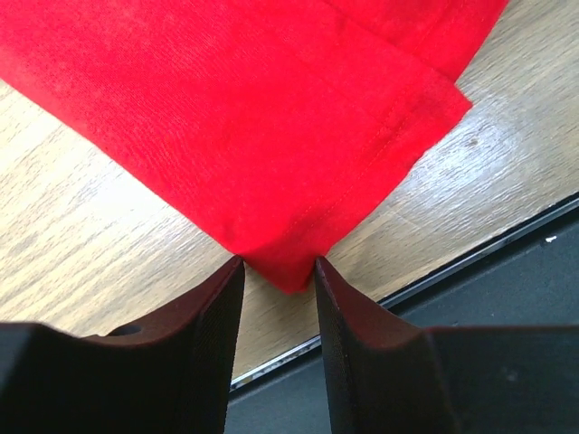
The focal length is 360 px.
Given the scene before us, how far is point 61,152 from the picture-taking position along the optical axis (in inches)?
5.97

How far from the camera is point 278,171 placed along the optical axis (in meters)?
0.142

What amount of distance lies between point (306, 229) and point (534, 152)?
0.306 ft

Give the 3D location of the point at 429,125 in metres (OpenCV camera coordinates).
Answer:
(0.052, -0.037, 0.135)

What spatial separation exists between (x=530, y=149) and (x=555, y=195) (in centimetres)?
2.1

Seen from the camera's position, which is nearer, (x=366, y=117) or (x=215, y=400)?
(x=215, y=400)

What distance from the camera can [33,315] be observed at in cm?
17.1

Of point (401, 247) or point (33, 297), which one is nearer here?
point (401, 247)

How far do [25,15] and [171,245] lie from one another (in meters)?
0.106

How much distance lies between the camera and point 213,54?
13.6cm

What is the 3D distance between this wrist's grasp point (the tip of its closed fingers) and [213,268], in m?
0.029

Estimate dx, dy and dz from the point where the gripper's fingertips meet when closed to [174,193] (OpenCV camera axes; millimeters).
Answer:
(-43, -31, 0)

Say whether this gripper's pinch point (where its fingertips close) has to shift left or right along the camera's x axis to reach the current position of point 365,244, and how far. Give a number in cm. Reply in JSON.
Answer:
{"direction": "right", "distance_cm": 3.7}

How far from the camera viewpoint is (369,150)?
137mm

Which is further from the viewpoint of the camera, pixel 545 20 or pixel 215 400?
pixel 545 20

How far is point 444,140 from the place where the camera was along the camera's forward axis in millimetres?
137

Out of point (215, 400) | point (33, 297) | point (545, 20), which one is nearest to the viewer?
point (215, 400)

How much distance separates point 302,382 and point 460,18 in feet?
0.542

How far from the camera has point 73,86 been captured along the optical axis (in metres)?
0.143

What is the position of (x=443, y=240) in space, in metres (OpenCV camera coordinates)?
(0.063, 0.008, 0.146)

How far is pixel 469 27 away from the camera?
0.414 feet

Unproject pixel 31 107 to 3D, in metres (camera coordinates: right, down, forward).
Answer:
(-0.111, -0.048, 0.149)

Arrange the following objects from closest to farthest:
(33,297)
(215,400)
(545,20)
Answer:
(215,400) < (545,20) < (33,297)

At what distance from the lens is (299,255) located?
150 mm

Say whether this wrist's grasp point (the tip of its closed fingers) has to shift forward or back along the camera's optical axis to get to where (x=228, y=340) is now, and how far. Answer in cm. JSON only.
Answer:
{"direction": "back", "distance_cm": 3.4}

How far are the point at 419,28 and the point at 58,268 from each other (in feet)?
0.606

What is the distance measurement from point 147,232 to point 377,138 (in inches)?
4.17
